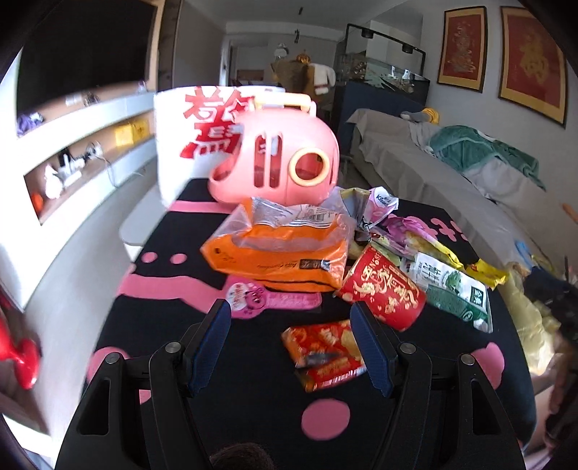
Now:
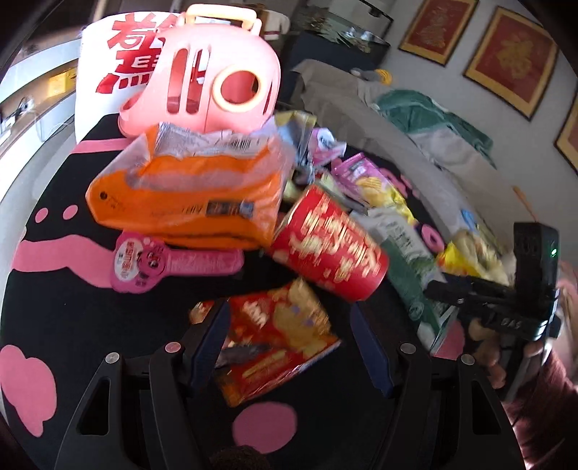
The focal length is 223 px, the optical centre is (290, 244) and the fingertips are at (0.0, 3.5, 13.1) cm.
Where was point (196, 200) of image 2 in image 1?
[291, 258]
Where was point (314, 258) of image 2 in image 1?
[370, 297]
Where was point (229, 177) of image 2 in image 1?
[311, 242]
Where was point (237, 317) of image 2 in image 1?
[315, 337]
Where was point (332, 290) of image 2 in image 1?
[384, 319]
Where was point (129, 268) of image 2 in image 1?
[238, 302]
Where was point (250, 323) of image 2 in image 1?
[325, 341]
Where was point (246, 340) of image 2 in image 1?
[320, 351]
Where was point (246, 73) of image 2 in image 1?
[313, 155]
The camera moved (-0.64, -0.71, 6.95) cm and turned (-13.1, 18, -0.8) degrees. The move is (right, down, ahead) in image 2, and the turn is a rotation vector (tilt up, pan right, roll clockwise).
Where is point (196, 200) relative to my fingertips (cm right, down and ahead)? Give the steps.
Match in image 1: (291, 258)
Lens distortion: too large to triangulate
Estimated depth ≈ 12.3 cm
Right of the camera ≈ -5.6 cm
Down from the camera ≈ -2.6 cm
Offset = (right, down, depth) - fingertips = (-5.6, -2.6, 12.3) - (0.0, 3.5, 13.1) = (-5.6, -6.1, -0.8) cm
Between the fingers? no
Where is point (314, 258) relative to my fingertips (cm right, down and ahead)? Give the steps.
Match in image 1: (370, 297)
Lens distortion: too large to triangulate
Estimated depth ≈ 14.6 cm
Right of the camera = (x - centre x) × depth / focal length = (314 - 290) × 14.6 / 223 = 1.6 cm
Down from the camera = (y - centre y) × depth / focal length = (258 - 244) × 14.6 / 223 = 0.9 cm
Offset = (right, down, depth) - fingertips = (1.6, 0.9, 14.6) - (0.0, 3.5, 13.1) = (1.6, -2.6, 1.5) cm
Between the fingers? no
